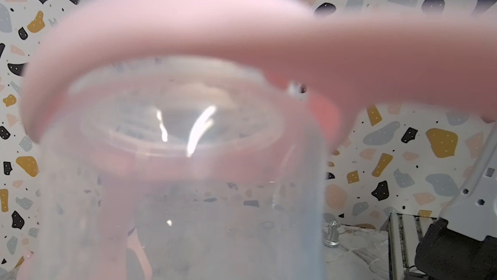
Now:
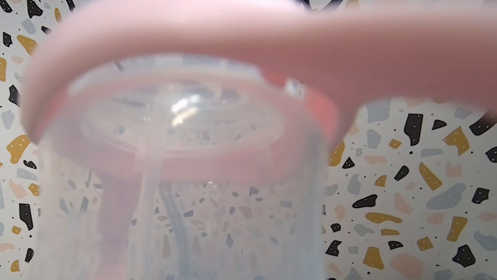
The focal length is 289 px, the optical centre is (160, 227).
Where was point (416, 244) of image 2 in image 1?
[346, 176]
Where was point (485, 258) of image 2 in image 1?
[396, 193]
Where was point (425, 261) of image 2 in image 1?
[350, 193]
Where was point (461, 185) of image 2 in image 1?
[396, 123]
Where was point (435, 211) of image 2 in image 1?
[369, 146]
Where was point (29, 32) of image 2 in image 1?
out of view
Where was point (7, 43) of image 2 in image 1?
out of view
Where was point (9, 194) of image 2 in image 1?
out of view
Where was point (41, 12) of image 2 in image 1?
out of view
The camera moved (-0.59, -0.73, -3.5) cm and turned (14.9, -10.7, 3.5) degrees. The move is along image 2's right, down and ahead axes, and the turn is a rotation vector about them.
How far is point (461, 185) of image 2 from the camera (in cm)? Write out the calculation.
In image 1: (396, 123)
Lens distortion: small, but non-square pixels can throw off triangulation
Estimated depth ≈ 56.9 cm
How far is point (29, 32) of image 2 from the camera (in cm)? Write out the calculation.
In image 1: out of view, so can't triangulate
Estimated depth ≈ 67.3 cm
